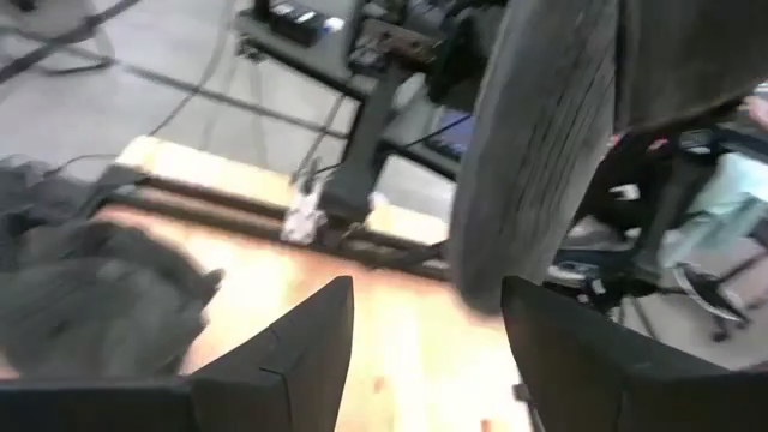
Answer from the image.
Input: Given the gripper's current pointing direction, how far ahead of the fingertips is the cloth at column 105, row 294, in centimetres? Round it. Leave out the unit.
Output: 21
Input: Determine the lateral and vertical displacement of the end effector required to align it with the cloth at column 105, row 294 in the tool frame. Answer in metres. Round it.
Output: left by 0.27 and down by 0.13
